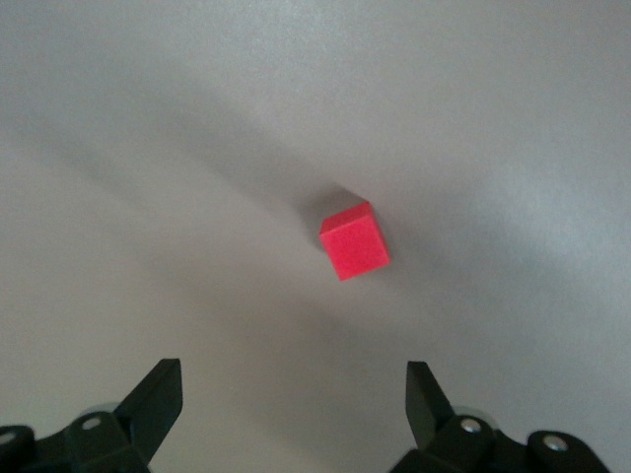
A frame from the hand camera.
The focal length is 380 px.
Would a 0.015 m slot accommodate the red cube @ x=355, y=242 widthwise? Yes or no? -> No.
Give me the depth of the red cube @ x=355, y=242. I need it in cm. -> I'd estimate 21.7 cm.
